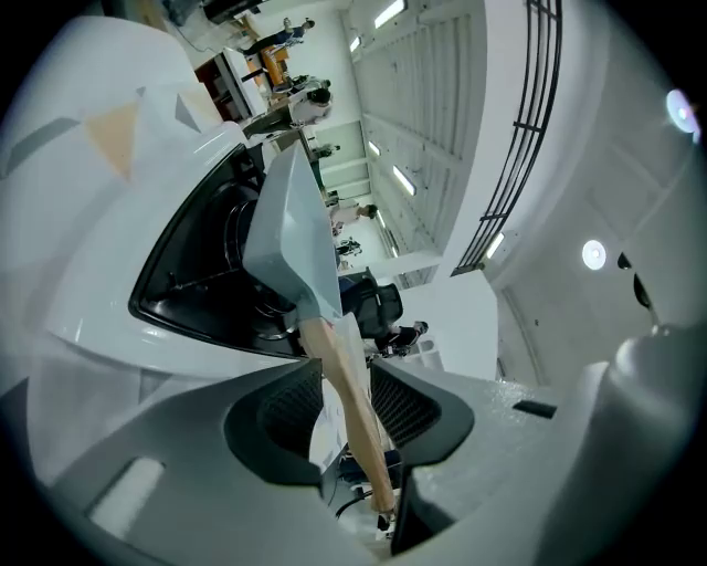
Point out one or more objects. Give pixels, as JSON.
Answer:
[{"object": "handle", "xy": [356, 427]}]

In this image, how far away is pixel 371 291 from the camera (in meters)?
1.28

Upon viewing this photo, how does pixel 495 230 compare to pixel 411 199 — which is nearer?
pixel 495 230

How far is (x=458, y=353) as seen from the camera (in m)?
2.61

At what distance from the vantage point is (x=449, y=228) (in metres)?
2.25

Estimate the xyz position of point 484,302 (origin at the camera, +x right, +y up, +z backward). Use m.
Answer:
(2.833, -0.475, -3.008)

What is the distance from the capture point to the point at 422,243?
358.5cm

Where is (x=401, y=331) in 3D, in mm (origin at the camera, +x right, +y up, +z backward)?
(720, -737, -2304)

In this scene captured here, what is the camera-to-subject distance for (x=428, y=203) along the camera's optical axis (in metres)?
3.04

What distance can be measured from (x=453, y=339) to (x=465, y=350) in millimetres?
314

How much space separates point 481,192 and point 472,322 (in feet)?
7.91

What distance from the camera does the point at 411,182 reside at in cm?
289.1

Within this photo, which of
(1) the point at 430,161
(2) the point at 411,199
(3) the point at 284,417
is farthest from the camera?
(2) the point at 411,199

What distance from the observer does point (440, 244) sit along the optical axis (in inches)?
105.16

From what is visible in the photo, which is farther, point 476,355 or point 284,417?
point 476,355

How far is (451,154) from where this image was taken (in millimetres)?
1855

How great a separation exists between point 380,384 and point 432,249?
125.08 inches

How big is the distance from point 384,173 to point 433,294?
3667 millimetres
